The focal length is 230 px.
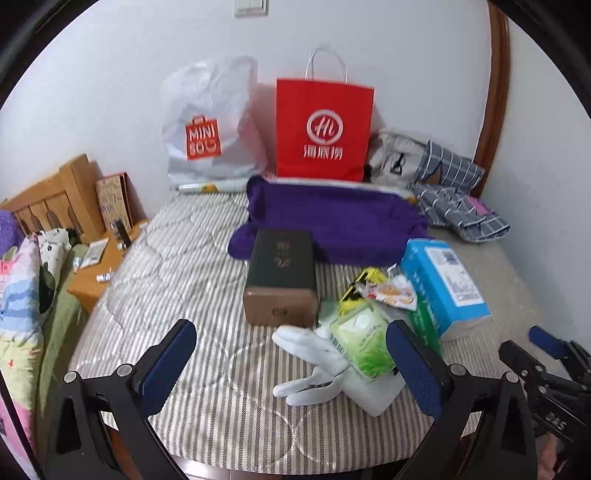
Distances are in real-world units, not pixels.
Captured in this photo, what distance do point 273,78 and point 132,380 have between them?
65.8 cm

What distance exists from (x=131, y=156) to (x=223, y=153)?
1.412 ft

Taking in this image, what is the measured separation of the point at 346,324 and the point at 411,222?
0.301 meters

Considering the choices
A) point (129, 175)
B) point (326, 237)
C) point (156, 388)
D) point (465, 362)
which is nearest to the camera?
point (156, 388)

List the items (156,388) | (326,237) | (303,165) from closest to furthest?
(156,388) → (326,237) → (303,165)

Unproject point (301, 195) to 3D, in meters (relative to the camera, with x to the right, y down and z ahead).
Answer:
(0.021, -0.133, 0.483)

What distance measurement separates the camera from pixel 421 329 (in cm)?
23.0

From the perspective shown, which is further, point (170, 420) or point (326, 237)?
point (326, 237)

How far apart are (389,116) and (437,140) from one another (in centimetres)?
19.7

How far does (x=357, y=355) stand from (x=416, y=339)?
123 millimetres

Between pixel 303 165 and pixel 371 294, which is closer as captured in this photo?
pixel 371 294

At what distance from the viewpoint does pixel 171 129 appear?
42.8 cm

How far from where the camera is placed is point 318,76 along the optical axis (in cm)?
46.1

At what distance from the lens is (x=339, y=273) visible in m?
0.343

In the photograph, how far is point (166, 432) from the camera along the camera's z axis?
0.517ft

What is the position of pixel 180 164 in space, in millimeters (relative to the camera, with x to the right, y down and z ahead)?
(-268, -222, 470)

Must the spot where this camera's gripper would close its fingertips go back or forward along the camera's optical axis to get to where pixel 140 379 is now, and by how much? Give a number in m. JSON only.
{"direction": "back", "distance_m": 0.072}

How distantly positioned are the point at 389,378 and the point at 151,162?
825 mm

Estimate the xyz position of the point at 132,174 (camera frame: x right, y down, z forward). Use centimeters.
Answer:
(-56.6, -29.4, 62.1)

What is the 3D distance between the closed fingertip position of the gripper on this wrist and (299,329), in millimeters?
115

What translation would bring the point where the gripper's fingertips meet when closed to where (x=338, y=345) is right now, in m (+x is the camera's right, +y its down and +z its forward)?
(0.046, 0.053, 0.080)

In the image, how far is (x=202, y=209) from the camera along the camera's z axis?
1.525 ft

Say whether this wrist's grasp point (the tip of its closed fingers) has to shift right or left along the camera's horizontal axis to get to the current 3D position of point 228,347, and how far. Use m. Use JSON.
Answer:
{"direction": "left", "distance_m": 0.074}

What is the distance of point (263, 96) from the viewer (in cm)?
49.8

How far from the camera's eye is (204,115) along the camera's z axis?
39.8cm

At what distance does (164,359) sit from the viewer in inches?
2.86

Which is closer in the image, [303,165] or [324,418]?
[324,418]
